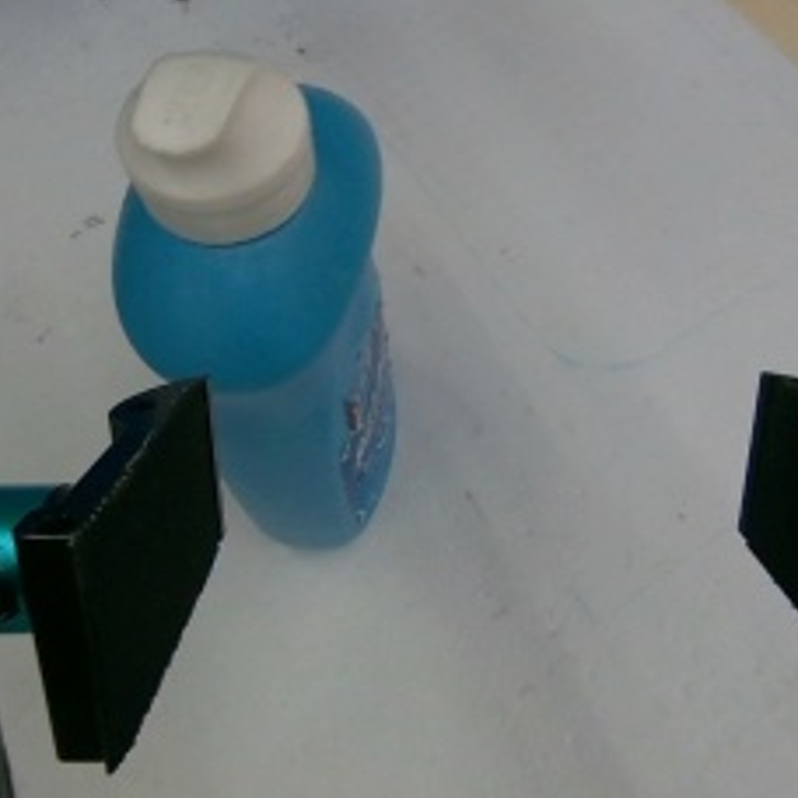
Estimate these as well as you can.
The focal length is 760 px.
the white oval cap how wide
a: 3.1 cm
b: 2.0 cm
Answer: a
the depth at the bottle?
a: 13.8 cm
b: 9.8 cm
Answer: a
